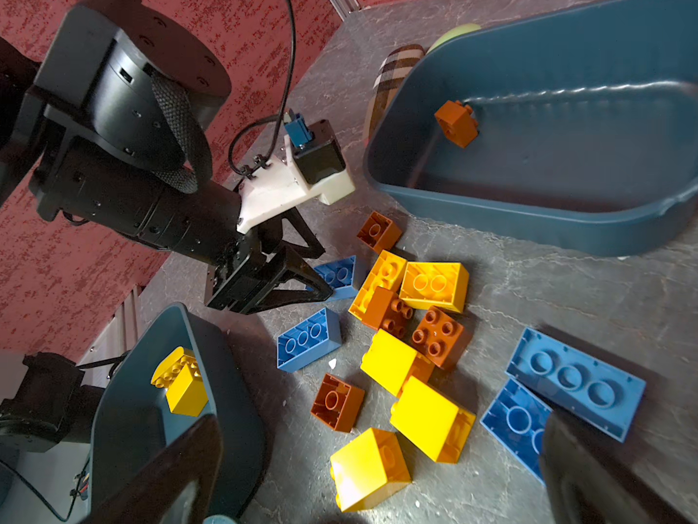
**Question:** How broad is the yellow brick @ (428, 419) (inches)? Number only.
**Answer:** 1.3

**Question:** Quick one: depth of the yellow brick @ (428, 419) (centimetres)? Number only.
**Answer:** 20.3

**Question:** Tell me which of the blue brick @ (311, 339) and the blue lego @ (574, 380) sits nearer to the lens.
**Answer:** blue lego

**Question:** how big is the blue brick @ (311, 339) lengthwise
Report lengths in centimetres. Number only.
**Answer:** 7.2

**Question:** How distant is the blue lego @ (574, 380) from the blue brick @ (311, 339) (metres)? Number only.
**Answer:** 0.212

